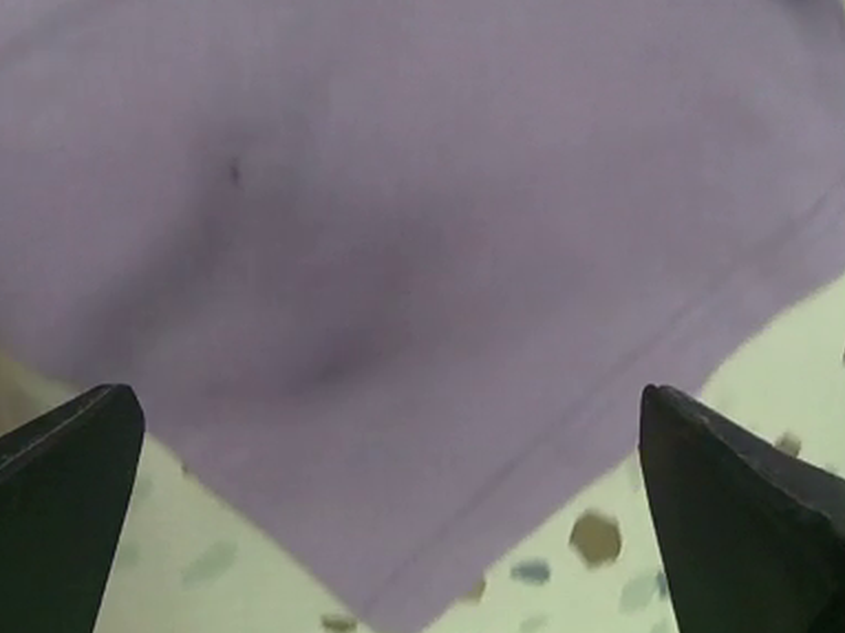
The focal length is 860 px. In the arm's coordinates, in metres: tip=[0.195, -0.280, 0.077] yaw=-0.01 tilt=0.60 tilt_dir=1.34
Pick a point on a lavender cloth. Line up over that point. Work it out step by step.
Lavender cloth: pixel (378, 95)
Where the gripper would land: (355, 294)
Offset right in the picture ~ 0.006 m
Offset up in the picture ~ 0.048 m
Picture right, in the arm's axes = (cos(yaw), sin(yaw)) = (cos(-0.01), sin(-0.01)) = (1.000, -0.010)
Picture up, in the arm's axes = (-sin(yaw), cos(yaw)) = (0.010, 1.000)
Move = offset right * picture right + offset up * picture up = 0.006 * (1.000, -0.010) + 0.048 * (0.010, 1.000) = (0.006, 0.048) m
Target = tip + move = (0.195, -0.280) + (0.006, 0.048) = (0.201, -0.232) m
Length of the move = sqrt(0.006**2 + 0.048**2) = 0.048 m
Lined up already (within 0.02 m)? 0.048 >= 0.02, so no
